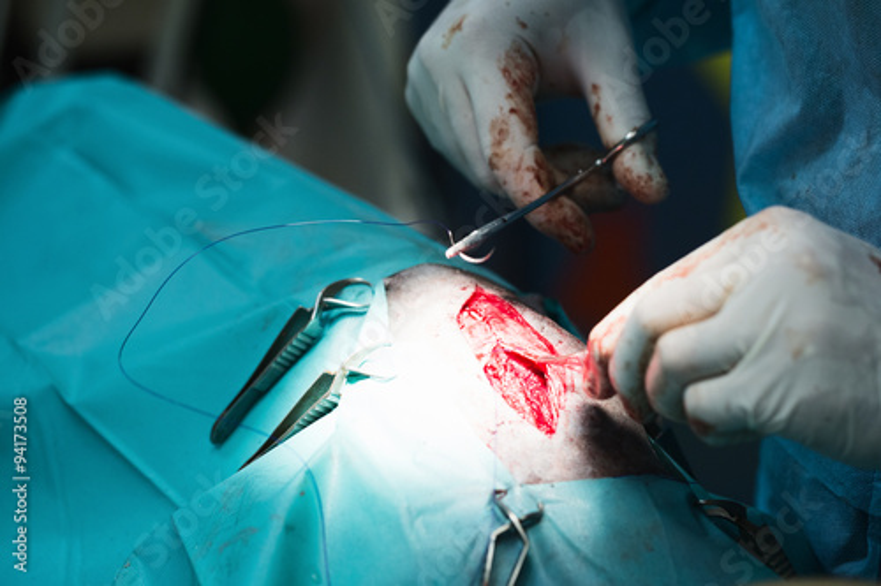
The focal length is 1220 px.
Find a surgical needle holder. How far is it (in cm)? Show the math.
Position in the image: (548, 196)
Edge pixels: (448, 257), (656, 124)
Apparent span = √((656 - 448)² + (257 - 124)²) = 247 px
Real span ≈ 10.5 cm
Depth = focal length · real span / apparent span = 1220 · 10.5 / 247 = 51.9 cm
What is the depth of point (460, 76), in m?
0.576
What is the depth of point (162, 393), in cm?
52.4
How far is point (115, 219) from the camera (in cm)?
62.3
